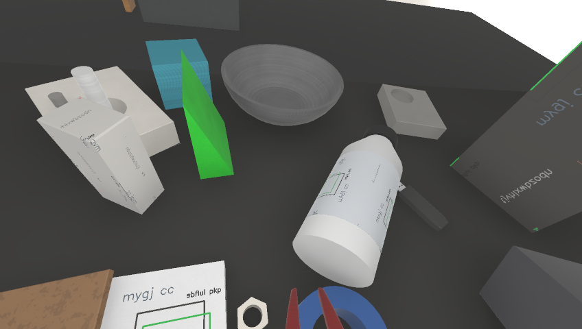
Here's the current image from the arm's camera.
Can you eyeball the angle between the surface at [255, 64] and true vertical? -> About 31 degrees
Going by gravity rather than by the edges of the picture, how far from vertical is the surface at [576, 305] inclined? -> About 1 degree
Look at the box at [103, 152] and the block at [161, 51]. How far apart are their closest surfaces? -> About 0.080 m
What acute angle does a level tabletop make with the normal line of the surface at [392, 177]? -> About 55 degrees
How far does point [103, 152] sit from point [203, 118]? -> About 0.064 m
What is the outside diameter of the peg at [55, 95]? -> About 0.009 m
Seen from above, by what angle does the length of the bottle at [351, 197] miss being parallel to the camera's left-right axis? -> About 62 degrees
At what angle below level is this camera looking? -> About 50 degrees
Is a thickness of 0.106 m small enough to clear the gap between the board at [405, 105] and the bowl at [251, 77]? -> No
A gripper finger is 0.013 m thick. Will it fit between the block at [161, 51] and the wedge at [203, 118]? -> Yes
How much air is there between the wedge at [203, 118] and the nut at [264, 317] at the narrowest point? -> About 0.094 m
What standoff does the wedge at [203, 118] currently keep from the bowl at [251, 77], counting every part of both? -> About 0.017 m
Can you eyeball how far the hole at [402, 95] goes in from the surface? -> About 0.006 m
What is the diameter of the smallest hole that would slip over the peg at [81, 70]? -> About 0.010 m
